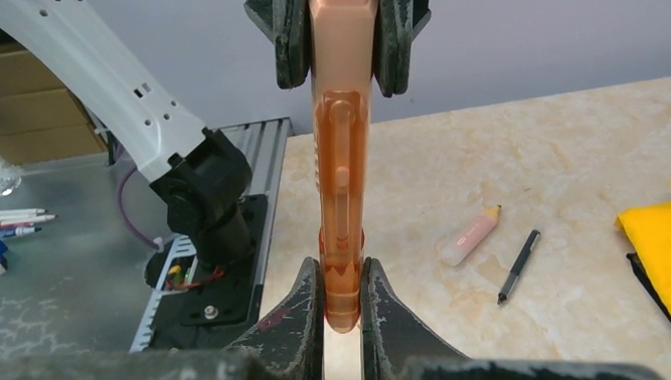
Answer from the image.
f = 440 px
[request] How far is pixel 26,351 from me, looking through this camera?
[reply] 18.3 in
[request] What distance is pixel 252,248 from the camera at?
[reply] 20.0 in
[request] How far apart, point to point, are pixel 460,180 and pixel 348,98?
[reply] 19.0 in
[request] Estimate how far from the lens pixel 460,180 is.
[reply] 21.6 in
